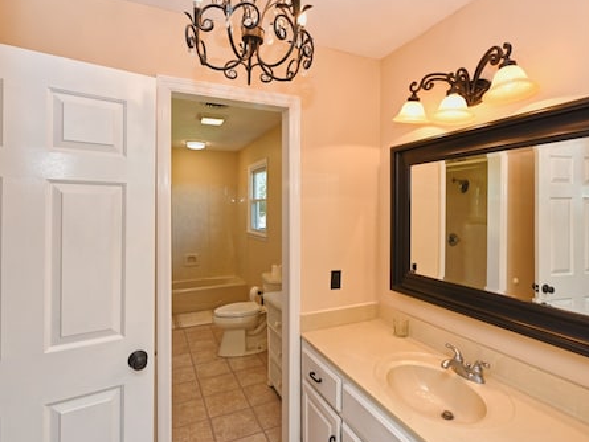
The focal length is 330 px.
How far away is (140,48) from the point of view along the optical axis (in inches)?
61.6

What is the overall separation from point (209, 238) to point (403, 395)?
4236mm

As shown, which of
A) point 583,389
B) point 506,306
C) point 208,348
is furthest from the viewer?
point 208,348

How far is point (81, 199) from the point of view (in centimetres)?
126

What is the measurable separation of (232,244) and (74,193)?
415cm

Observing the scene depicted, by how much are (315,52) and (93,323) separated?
1.71 meters

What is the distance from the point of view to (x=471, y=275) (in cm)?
146

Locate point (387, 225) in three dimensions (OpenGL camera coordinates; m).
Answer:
(0.58, -0.02, -2.02)

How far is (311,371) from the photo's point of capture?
175 centimetres

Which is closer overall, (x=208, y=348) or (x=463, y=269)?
(x=463, y=269)

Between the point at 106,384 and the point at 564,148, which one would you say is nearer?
the point at 564,148

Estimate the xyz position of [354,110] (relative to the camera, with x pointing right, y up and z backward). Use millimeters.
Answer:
(374, 685, -1996)

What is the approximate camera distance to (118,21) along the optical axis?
60.4 inches

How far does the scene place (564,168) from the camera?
3.63 feet

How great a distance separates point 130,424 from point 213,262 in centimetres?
397

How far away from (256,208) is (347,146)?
2.66 meters

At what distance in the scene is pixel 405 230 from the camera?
184 cm

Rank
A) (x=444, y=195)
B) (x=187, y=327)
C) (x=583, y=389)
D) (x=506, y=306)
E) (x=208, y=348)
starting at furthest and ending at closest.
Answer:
(x=187, y=327) → (x=208, y=348) → (x=444, y=195) → (x=506, y=306) → (x=583, y=389)

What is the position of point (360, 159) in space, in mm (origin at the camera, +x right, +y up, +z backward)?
(419, 387, -2021)

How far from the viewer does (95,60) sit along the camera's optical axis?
1.49 metres

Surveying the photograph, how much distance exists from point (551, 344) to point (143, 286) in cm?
155

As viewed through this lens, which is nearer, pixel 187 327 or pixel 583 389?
pixel 583 389

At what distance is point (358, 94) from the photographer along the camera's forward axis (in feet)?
6.58
